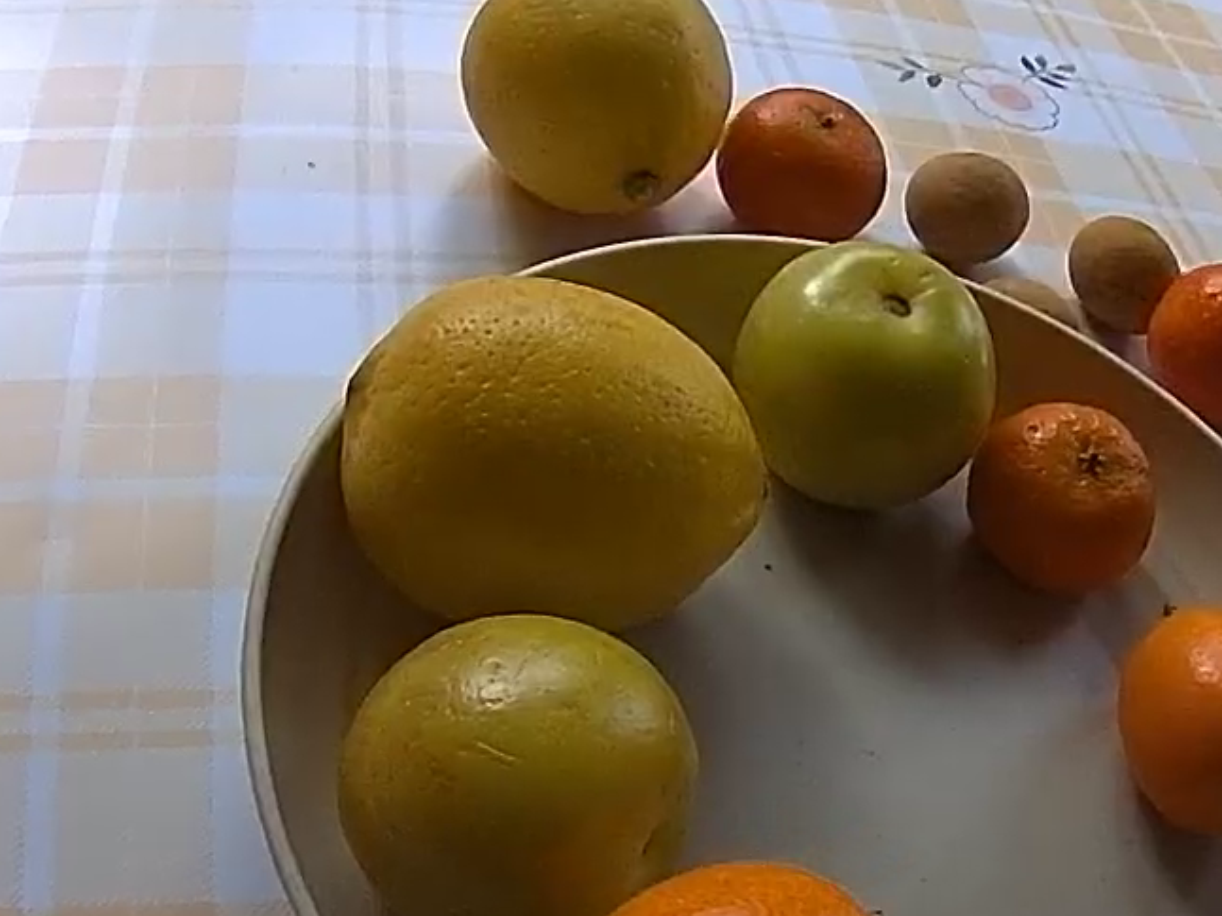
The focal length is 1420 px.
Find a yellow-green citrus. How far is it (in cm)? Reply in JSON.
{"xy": [516, 782], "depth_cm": 16.8}
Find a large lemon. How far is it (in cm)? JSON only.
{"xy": [550, 452], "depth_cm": 19.1}
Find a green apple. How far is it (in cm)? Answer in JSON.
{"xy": [865, 376], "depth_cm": 23.4}
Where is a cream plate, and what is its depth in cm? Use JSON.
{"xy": [937, 697], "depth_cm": 24.4}
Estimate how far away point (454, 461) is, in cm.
18.9
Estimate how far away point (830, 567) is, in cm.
25.3
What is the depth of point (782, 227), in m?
0.297
